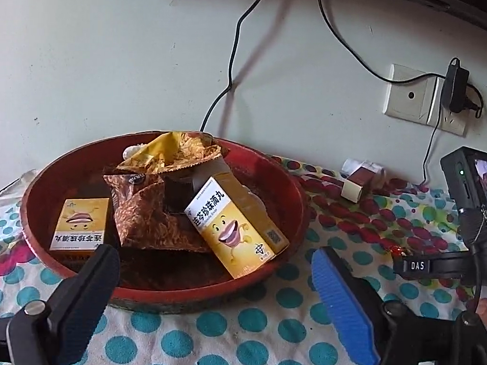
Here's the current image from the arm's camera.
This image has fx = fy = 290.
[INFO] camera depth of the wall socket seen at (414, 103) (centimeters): 39.2
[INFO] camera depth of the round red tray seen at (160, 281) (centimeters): 24.7
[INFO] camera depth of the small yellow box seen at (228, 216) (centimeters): 24.0
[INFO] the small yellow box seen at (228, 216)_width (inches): 2.3
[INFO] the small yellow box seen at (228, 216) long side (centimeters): 8.3
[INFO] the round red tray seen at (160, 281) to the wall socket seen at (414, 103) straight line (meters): 0.453
